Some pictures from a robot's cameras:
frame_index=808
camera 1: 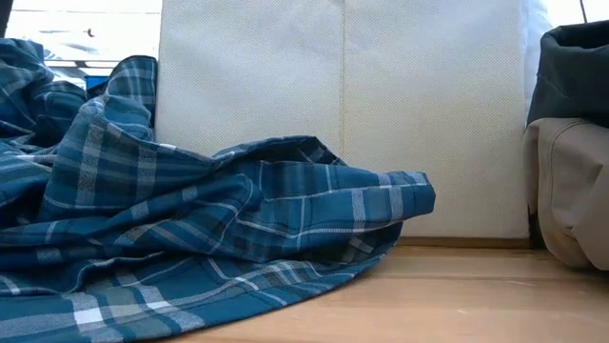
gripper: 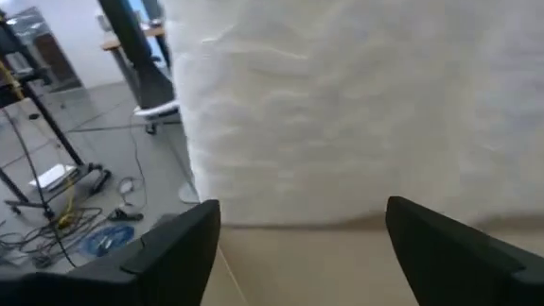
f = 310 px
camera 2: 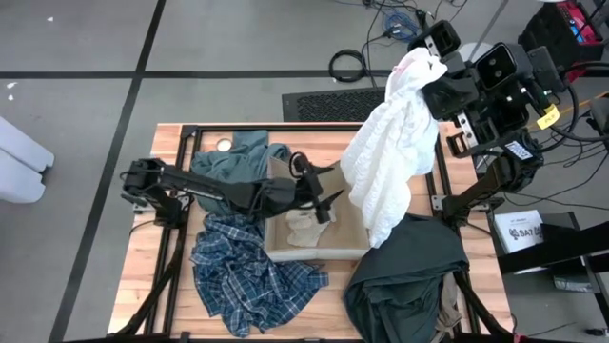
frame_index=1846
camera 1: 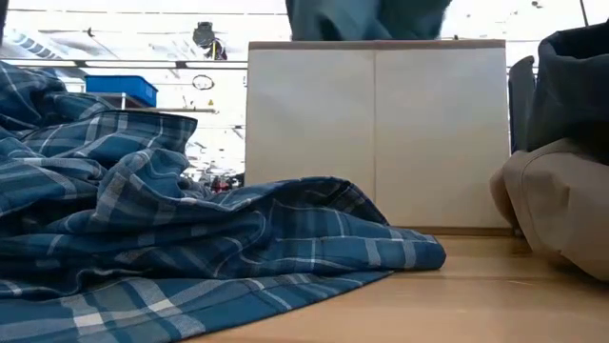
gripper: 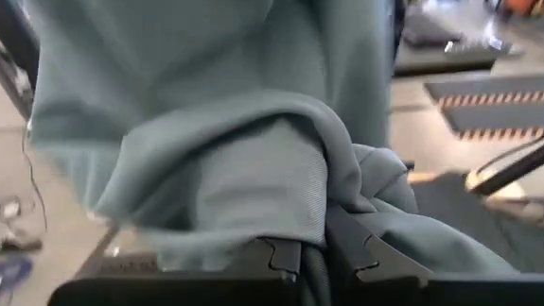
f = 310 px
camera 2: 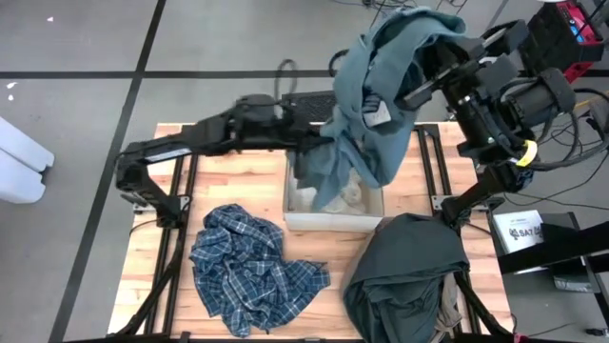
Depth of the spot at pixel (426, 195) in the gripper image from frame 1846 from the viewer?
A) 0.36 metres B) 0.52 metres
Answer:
B) 0.52 metres
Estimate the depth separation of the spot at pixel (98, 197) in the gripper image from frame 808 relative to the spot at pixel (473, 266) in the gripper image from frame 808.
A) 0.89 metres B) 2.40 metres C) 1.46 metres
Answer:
B) 2.40 metres
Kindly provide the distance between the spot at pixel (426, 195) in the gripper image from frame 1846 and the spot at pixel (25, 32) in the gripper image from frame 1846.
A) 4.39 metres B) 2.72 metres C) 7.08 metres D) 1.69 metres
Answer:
D) 1.69 metres
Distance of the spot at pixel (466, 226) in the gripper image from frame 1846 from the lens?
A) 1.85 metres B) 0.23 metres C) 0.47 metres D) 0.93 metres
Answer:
C) 0.47 metres
